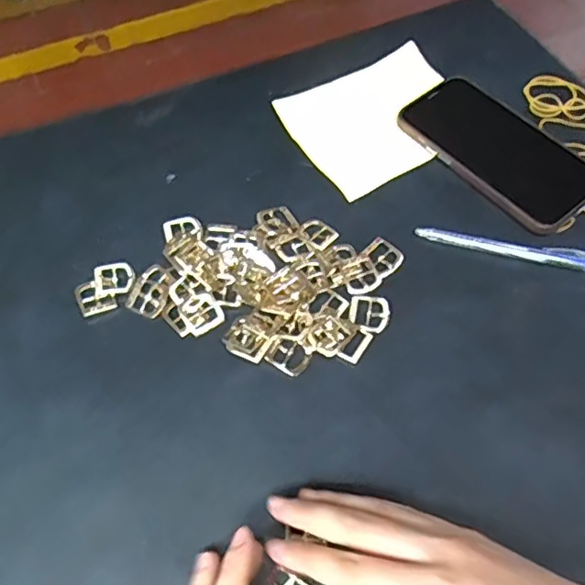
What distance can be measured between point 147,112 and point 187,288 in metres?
0.19

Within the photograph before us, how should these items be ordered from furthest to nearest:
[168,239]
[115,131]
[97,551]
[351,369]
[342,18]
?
[342,18], [115,131], [168,239], [351,369], [97,551]

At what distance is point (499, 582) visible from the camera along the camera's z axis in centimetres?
27.5

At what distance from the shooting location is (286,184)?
46.4 centimetres

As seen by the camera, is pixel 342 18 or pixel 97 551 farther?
pixel 342 18

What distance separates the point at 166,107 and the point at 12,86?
4.138 feet

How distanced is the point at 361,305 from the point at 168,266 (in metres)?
0.14

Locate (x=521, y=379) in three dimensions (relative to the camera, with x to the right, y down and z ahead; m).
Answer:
(0.147, 0.056, 0.379)

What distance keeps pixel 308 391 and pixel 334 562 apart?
114mm

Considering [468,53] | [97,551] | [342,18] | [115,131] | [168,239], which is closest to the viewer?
[97,551]

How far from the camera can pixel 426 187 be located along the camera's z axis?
0.46 metres

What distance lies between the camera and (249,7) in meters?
1.77

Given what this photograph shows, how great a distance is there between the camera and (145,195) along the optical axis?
1.515 ft

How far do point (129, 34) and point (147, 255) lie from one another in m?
1.47

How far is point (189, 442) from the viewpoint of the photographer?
36.5 cm

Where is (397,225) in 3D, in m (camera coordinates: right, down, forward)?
(0.078, -0.050, 0.440)

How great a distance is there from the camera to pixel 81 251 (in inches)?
17.07

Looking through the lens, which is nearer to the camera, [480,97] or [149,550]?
[149,550]

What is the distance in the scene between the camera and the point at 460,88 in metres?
0.50

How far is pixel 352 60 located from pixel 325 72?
0.03 m

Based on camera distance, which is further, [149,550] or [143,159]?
[143,159]

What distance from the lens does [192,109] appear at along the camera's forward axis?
510 mm

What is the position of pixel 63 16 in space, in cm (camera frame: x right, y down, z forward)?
(-68.6, -82.9, 177.5)
